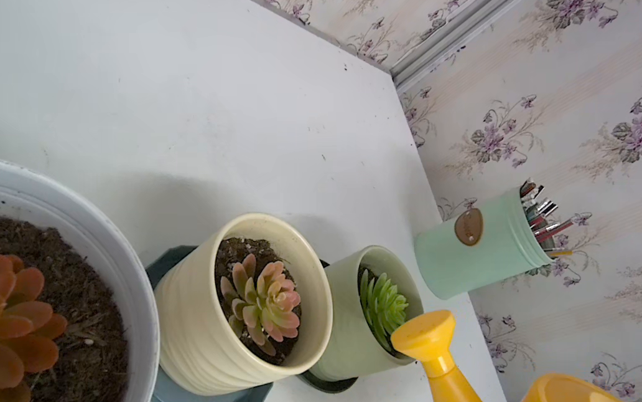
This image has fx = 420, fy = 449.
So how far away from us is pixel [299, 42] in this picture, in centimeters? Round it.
around 65 cm

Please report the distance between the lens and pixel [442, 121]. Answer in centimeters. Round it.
around 89 cm

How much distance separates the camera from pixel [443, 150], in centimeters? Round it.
around 88 cm

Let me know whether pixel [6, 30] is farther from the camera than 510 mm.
nope

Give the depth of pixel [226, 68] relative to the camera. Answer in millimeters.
around 494 mm

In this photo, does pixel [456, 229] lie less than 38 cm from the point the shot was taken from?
nope

